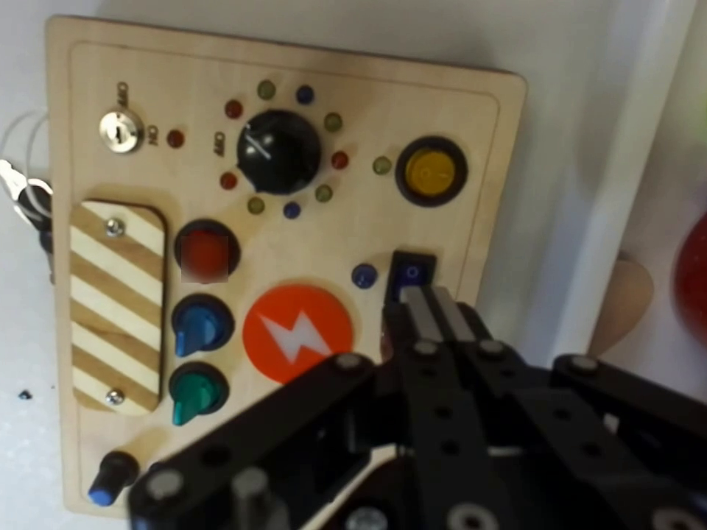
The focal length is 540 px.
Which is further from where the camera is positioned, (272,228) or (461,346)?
(272,228)

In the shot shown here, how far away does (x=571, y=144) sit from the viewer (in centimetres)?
20.2

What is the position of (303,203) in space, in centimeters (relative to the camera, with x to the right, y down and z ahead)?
(-1.7, -2.1, 17.9)

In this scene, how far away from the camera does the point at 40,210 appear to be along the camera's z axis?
0.202 m

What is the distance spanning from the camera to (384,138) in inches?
6.79

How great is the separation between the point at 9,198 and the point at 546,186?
8.17 inches

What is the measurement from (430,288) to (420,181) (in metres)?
0.035

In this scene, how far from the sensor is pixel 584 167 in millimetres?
195

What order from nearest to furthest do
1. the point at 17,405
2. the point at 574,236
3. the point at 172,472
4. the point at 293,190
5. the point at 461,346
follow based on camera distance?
the point at 172,472 < the point at 461,346 < the point at 293,190 < the point at 574,236 < the point at 17,405

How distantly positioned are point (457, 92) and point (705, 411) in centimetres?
10.7

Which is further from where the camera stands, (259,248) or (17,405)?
(17,405)

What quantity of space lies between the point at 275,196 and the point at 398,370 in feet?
0.262

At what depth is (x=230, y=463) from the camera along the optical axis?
9.0cm

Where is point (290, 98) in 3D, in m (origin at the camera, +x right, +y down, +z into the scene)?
(-0.020, -0.052, 0.168)

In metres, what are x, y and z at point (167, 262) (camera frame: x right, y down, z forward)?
(-0.065, -0.001, 0.185)

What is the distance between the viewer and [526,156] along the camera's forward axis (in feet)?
0.668

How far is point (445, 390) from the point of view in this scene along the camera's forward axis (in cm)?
10.7

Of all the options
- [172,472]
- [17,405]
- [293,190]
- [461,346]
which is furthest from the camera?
[17,405]

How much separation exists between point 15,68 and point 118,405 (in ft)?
0.423

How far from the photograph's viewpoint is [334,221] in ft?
0.596

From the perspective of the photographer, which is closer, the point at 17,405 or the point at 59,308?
the point at 59,308

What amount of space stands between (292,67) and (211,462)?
0.120 m

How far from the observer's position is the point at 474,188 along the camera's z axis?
179 millimetres
